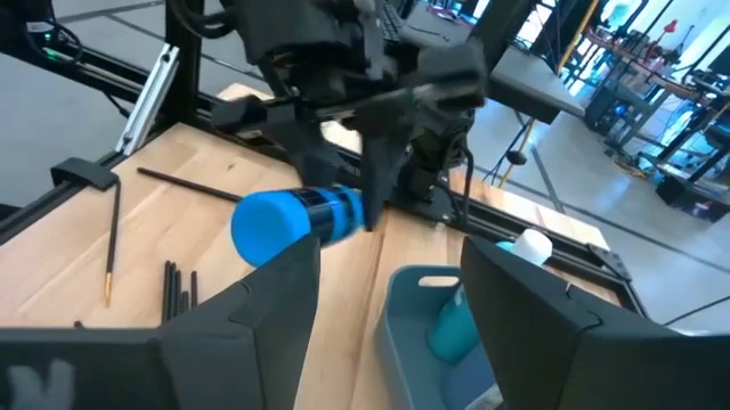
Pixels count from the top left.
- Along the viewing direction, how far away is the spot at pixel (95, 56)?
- 54.5 centimeters.
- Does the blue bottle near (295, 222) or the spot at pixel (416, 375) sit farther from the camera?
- The spot at pixel (416, 375).
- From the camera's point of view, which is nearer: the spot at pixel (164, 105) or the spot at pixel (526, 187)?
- The spot at pixel (164, 105).
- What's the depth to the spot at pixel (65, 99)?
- 168.9 centimeters.
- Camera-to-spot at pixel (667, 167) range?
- 367.2 centimeters.
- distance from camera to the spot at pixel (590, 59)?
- 438.4 centimeters.
